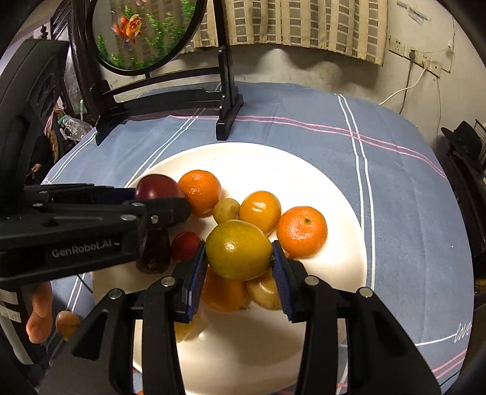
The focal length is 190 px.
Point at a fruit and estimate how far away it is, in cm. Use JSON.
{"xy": [238, 250], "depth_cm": 10.1}
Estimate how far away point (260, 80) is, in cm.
81.6
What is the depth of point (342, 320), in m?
0.091
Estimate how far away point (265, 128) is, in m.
0.286
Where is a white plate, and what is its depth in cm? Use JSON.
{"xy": [250, 351], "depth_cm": 10.9}
